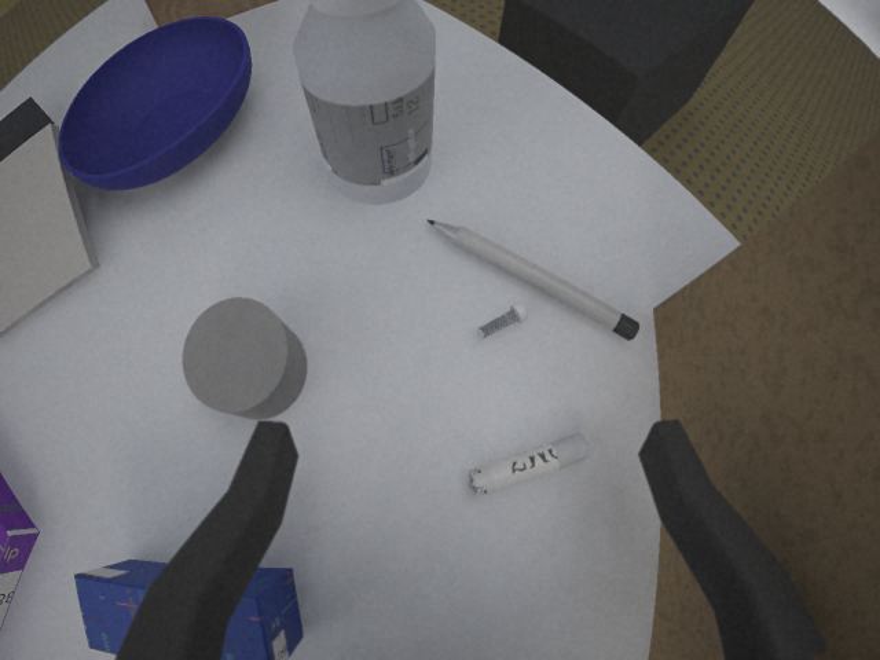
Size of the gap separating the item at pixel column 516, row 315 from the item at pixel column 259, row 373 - 6.7 cm
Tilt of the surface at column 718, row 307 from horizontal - 90 degrees
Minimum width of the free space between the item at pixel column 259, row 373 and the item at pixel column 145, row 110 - 7.3 cm
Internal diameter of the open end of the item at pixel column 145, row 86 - 10.7 cm
